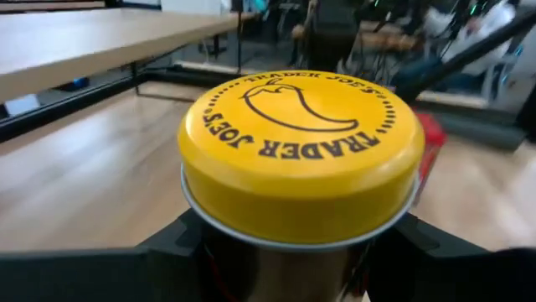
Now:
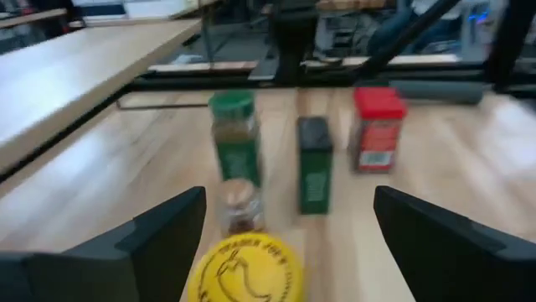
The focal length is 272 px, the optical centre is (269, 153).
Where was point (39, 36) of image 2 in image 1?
hidden
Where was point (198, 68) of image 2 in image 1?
[224, 71]
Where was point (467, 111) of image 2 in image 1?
[501, 156]
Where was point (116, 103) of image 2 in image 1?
[135, 89]
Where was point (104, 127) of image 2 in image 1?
[117, 108]
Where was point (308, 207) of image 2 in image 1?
hidden
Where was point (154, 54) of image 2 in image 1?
[182, 35]
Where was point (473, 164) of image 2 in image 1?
[508, 212]
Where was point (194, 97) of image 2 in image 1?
hidden
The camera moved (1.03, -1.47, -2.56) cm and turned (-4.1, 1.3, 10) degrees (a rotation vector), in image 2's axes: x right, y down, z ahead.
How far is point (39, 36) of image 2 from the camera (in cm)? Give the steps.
Same point in image 1: hidden, so can't triangulate
Depth by eye ≈ 320.0 cm
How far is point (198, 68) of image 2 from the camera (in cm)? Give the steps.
Same point in image 1: (224, 71)
Lens distortion: small
Corrected for the turn = (224, 71) rotated by (4.1, -1.3, -10) degrees = (201, 59)
Disparity in y = 59 - 68 = -9 px, too small to triangulate
Depth by eye ≈ 65.1 cm
